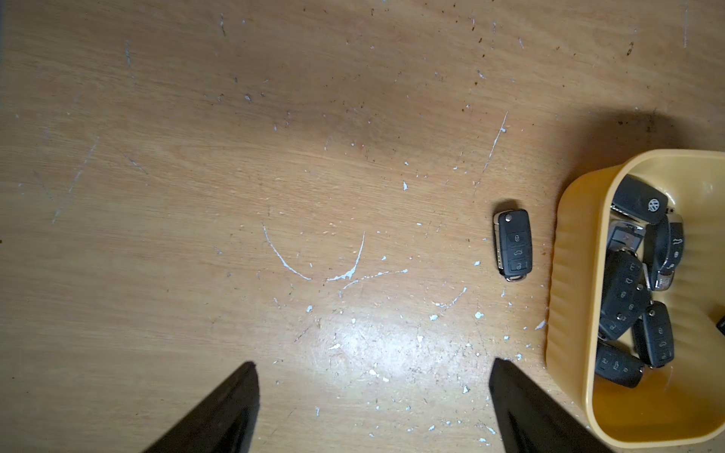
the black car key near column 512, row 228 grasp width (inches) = 1.4
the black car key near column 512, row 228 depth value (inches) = 9.9
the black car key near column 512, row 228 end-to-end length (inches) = 2.7
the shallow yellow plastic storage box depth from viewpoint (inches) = 10.3
